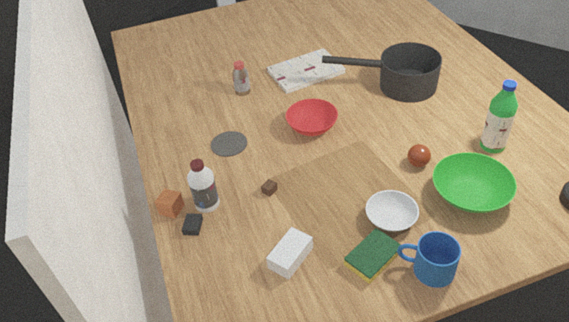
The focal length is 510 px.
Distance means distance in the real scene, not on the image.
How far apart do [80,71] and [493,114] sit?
38.32 inches

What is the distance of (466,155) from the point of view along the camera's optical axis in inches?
47.32

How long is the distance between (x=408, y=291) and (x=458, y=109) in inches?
23.81

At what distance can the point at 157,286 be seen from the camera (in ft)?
4.64

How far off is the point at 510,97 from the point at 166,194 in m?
0.82

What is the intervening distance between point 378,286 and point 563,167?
0.57m

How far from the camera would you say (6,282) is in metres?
2.23

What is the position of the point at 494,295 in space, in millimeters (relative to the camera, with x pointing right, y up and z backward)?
(419, -268, -1009)

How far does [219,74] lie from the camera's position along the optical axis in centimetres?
159.9

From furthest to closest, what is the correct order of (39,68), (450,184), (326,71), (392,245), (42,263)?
(326,71), (450,184), (392,245), (39,68), (42,263)

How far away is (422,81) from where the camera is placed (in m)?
1.38

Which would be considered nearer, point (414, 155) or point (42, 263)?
point (42, 263)

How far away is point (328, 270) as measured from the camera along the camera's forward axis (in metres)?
1.06

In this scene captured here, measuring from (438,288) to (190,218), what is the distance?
557mm

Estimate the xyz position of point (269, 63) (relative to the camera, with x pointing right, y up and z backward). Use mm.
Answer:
(-47, 311, -1623)

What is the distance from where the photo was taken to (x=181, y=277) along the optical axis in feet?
3.51

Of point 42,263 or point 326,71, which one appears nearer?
point 42,263

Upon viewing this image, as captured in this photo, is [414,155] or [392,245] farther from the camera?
[414,155]

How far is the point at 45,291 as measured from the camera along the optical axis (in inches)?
21.44

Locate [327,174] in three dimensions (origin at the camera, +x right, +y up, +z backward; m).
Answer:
(0.106, -0.033, -1.254)

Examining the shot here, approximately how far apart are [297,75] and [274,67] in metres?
0.09

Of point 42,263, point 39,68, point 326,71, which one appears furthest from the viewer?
point 326,71

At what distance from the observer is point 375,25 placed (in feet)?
5.73
